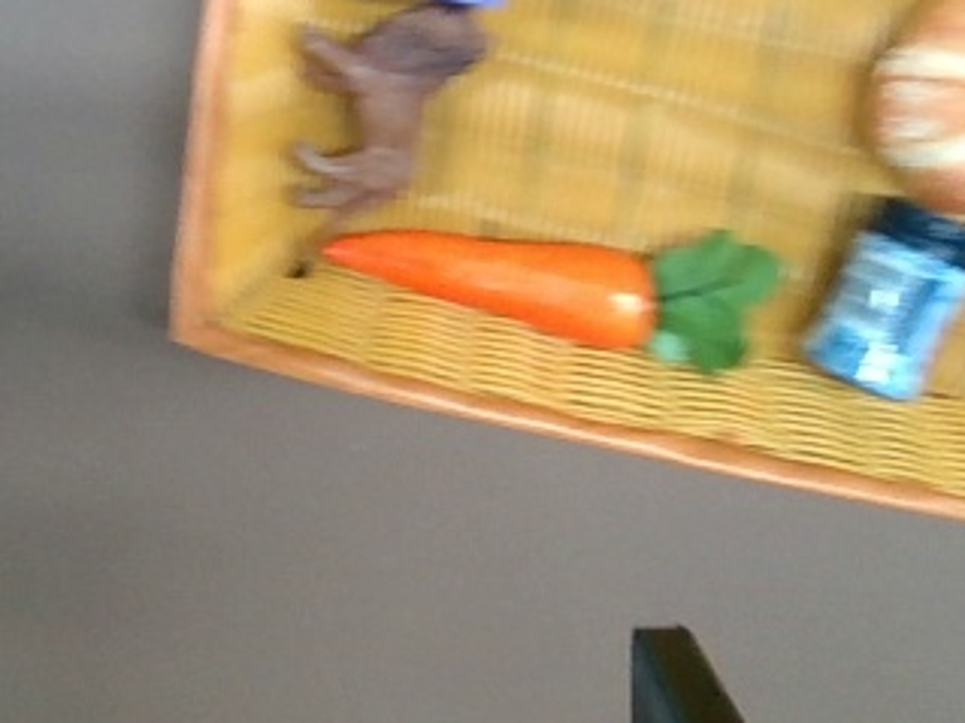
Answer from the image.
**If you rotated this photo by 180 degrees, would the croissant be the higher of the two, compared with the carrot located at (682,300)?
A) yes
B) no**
B

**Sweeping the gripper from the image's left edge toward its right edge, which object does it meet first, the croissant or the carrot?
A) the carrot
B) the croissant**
A

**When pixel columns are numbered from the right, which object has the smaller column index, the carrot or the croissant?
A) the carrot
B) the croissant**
B

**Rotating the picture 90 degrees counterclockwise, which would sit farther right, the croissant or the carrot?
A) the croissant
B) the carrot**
B

